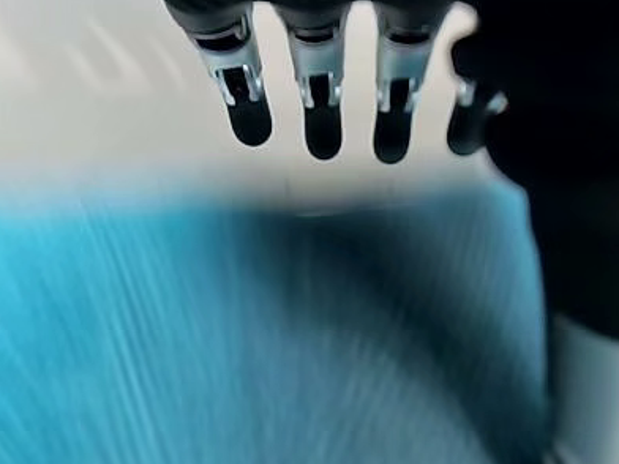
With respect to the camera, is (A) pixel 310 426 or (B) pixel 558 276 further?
(A) pixel 310 426

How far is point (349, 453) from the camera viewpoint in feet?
0.31

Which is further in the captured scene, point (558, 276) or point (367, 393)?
point (367, 393)

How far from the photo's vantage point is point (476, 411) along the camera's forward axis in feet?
0.30

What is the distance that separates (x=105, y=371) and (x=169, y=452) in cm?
1.6

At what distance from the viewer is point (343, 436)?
97mm

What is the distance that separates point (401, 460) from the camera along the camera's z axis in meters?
0.09

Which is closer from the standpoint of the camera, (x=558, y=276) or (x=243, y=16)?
(x=558, y=276)

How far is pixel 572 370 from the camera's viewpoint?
0.233 feet

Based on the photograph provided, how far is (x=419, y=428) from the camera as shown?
0.09 meters

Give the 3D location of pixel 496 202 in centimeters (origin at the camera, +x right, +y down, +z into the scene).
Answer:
(4.3, -0.7, 10.8)

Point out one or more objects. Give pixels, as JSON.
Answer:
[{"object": "blue cloth", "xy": [196, 393]}]

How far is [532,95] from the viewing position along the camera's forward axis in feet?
0.19

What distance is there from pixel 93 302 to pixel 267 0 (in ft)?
0.19

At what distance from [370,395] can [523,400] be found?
0.100 ft

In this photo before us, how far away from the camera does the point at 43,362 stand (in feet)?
0.27

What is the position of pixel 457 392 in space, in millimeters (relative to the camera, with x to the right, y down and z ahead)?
(29, 32, 94)
